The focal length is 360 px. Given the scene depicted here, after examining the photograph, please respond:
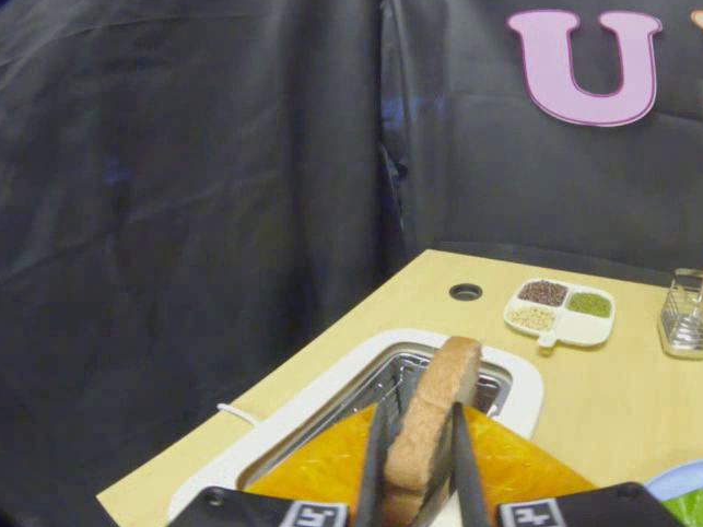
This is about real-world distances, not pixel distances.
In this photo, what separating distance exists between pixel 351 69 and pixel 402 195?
375 mm

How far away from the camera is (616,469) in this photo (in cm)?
21.1

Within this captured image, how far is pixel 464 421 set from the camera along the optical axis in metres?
0.109

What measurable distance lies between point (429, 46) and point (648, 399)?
2.977ft

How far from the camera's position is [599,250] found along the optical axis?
65.3 centimetres

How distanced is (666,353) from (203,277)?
29.20 inches

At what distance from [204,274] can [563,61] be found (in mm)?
853

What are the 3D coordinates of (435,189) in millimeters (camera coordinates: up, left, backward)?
(205, -197, -828)

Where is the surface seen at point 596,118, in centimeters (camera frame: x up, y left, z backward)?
(35.3, -48.0, -55.1)

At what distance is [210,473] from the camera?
0.432 feet

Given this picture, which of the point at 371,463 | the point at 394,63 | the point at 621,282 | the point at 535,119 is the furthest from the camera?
the point at 394,63

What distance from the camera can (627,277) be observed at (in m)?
0.625

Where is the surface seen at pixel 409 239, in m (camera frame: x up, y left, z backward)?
(0.069, -0.145, -0.899)

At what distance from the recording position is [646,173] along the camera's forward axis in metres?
0.520

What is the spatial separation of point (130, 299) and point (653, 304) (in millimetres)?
884

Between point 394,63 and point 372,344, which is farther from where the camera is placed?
point 394,63

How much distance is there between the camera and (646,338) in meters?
0.371

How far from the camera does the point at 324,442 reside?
10.8cm

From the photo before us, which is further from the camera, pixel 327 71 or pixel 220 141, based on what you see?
pixel 327 71

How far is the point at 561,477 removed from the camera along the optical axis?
2.69 inches

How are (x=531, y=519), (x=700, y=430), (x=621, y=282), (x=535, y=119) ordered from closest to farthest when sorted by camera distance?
(x=531, y=519) → (x=700, y=430) → (x=621, y=282) → (x=535, y=119)

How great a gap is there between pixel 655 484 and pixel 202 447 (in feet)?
1.453

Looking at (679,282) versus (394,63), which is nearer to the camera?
(679,282)
